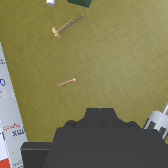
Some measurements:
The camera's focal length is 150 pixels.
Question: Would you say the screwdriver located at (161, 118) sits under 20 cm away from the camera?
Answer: yes

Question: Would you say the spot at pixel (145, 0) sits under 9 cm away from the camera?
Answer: no

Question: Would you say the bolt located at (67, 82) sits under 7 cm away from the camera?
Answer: no

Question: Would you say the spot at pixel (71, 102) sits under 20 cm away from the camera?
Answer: yes

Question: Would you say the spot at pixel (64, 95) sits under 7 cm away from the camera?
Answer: no

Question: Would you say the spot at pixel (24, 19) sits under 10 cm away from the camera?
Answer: no

